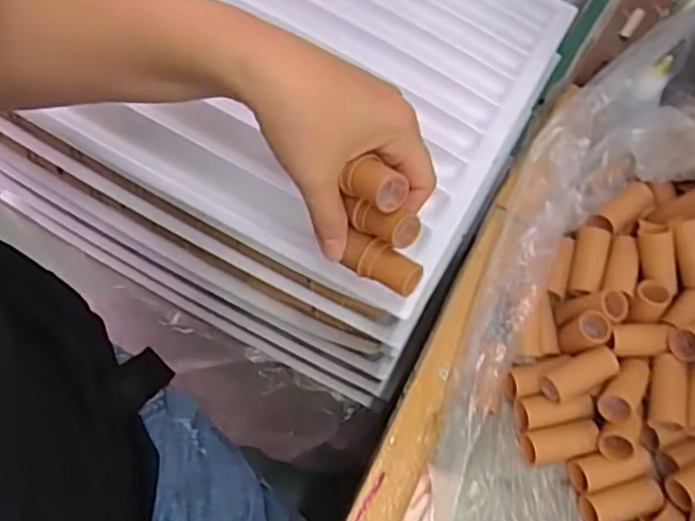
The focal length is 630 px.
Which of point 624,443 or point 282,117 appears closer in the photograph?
point 282,117

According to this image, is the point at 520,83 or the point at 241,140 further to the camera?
the point at 520,83

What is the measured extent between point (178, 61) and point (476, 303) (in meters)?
0.23

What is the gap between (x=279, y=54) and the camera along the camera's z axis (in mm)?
307

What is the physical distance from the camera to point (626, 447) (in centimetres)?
37.4

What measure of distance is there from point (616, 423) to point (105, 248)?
0.47m

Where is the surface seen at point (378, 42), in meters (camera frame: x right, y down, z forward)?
(0.024, -0.165, 0.476)

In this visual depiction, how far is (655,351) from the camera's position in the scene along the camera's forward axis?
1.324 feet

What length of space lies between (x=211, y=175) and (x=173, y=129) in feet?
0.14

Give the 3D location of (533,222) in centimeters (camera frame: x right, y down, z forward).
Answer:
(12.2, -2.5, 41.4)

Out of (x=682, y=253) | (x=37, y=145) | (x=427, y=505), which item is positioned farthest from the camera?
(x=37, y=145)

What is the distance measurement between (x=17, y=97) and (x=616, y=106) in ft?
1.24

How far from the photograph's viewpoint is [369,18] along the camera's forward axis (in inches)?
19.09

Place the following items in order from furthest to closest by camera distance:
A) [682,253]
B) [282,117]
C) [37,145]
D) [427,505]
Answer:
[37,145]
[682,253]
[427,505]
[282,117]

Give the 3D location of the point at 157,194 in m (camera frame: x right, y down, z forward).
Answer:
(-0.134, -0.047, 0.443)

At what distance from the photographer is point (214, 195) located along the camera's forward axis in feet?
1.36

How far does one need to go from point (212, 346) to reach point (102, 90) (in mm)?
362

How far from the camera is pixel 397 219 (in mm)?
332

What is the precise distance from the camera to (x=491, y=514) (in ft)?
1.24

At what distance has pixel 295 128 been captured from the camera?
318 millimetres

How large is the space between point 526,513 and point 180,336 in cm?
39.6

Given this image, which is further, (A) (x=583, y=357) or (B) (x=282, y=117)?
(A) (x=583, y=357)

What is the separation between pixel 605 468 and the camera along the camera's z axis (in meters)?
0.38
